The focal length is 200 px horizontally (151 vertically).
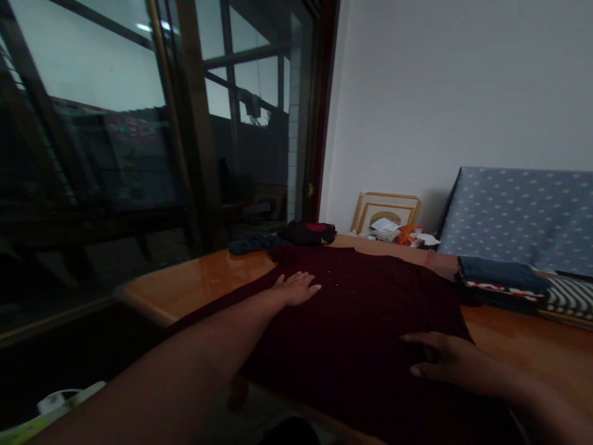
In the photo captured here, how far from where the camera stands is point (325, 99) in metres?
1.311

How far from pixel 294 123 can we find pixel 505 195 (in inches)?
59.93

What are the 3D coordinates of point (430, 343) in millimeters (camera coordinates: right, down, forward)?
(216, 262, 281)

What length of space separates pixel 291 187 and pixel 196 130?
0.960m

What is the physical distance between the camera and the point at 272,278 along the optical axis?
1.856 feet

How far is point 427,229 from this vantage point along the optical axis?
1323mm

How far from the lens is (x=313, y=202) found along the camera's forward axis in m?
1.571

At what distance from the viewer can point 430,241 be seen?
118.9 cm

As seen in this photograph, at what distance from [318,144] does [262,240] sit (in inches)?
42.07

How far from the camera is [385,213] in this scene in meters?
1.533

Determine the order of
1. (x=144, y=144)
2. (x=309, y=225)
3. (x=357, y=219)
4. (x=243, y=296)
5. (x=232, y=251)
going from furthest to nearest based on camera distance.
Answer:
(x=144, y=144)
(x=357, y=219)
(x=309, y=225)
(x=232, y=251)
(x=243, y=296)

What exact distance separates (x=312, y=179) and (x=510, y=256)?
1.490m

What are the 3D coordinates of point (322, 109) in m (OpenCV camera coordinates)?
(0.180, -0.990, 1.336)

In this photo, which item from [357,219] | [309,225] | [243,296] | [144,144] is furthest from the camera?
[144,144]

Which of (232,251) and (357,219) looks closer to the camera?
(232,251)

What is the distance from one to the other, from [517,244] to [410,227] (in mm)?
616

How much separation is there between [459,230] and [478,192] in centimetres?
32.8

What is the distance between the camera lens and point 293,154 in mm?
1589

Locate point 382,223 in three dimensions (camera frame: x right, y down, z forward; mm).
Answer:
(681, 5, 1485)

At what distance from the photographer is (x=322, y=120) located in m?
1.362

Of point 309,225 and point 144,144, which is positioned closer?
point 309,225

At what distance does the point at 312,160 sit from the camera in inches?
58.05
